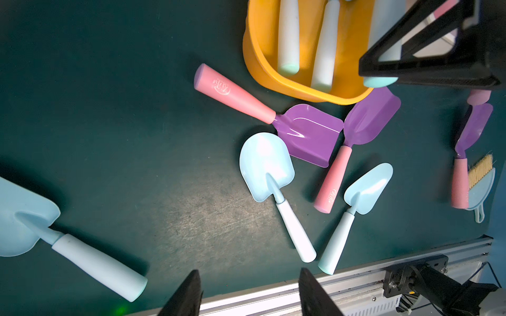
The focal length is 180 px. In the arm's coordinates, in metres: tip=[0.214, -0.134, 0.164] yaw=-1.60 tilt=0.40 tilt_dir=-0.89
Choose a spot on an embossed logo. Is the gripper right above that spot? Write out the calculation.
Embossed logo: at (222, 88)
Where the gripper would land: (215, 182)
Error right in the image ~ 0.008 m
Error up in the image ~ 0.106 m
Image right, in the arm's axes = (cos(yaw), sin(yaw)) = (cos(-1.60), sin(-1.60)) = (-0.029, -1.000)
Image up, in the arm's axes = (-sin(yaw), cos(yaw)) = (1.000, -0.029)
Move = error right * image right + error up * image up = 0.008 * (-0.029, -1.000) + 0.106 * (1.000, -0.029) = (0.106, -0.011) m
New position = tip + move = (0.214, -0.134) + (0.106, -0.011) = (0.320, -0.145) m
Distance to move = sqrt(0.106**2 + (-0.011)**2) = 0.107 m
Lined up (within 0.02 m)? 0.107 >= 0.02, so no
